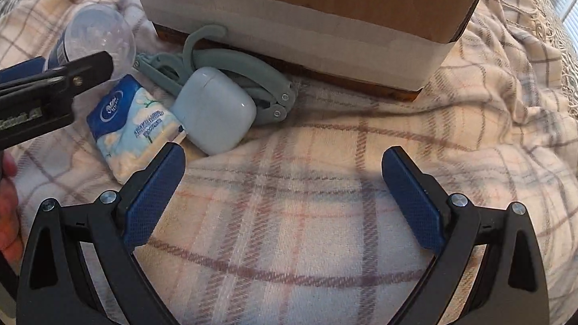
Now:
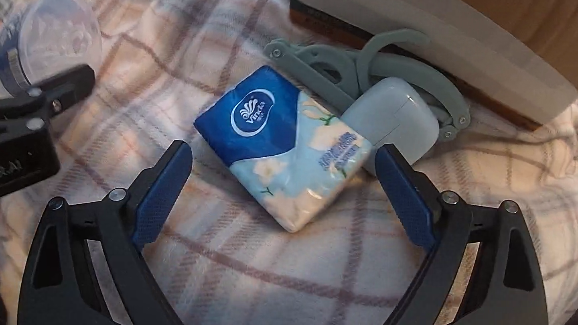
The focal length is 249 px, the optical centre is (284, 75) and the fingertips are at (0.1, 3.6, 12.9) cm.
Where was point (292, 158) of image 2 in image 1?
[122, 132]
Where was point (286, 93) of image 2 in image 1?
[131, 90]
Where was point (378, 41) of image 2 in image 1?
[190, 40]
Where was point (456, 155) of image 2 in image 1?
[287, 132]
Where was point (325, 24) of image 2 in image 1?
[176, 35]
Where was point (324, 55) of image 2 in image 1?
[165, 59]
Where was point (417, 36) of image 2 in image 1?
[214, 29]
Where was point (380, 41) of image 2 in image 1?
[191, 40]
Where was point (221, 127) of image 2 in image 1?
[95, 118]
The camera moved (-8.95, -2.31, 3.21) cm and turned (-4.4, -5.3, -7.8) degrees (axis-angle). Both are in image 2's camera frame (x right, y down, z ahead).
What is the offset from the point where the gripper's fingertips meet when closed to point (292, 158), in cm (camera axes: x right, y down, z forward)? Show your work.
In image 1: (122, 132)
Lens distortion: too large to triangulate
Depth ~ 9.8 cm
Right of the camera = (x - centre x) * depth / focal length = (292 - 284) * 9.8 / 249 = 0.3 cm
Down from the camera = (y - centre y) * depth / focal length = (158 - 75) * 9.8 / 249 = 3.3 cm
From the fingertips = (right, down, depth) - fingertips = (0.3, 3.3, 9.8) - (0.1, 3.6, 12.9) = (0.2, -0.3, -3.1) cm
Between the fingers? maybe
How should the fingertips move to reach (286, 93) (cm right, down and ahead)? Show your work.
In image 1: (131, 90)
Lens distortion: too large to triangulate
Depth ~ 11.9 cm
Right of the camera = (x - centre x) * depth / focal length = (286 - 284) * 11.9 / 249 = 0.1 cm
Down from the camera = (y - centre y) * depth / focal length = (93 - 75) * 11.9 / 249 = 0.9 cm
From the fingertips = (right, down, depth) - fingertips = (0.1, 0.9, 11.9) - (0.1, 3.6, 12.9) = (0.0, -2.7, -1.0) cm
Between the fingers? no
